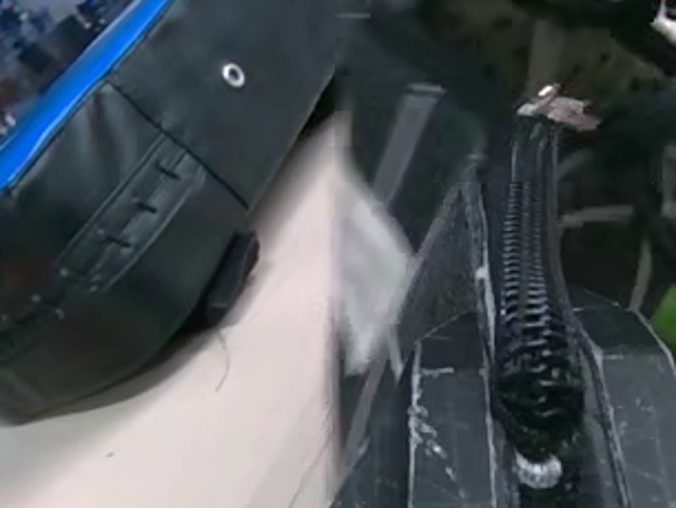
Measured from the camera, the farther of the spot at (x=187, y=289) and the spot at (x=530, y=29) is the spot at (x=187, y=289).
Comparing how far the spot at (x=404, y=429) and the spot at (x=672, y=43) are from the camera, the nearer is the spot at (x=404, y=429).
Between the spot at (x=466, y=287) and the spot at (x=406, y=196), the greater distance from the camera belongs to the spot at (x=406, y=196).
From the viewpoint of this photo, the spot at (x=224, y=486) is 32.0 cm away.
A straight line from the spot at (x=406, y=196) to the spot at (x=530, y=29) would be 7.3 cm long.
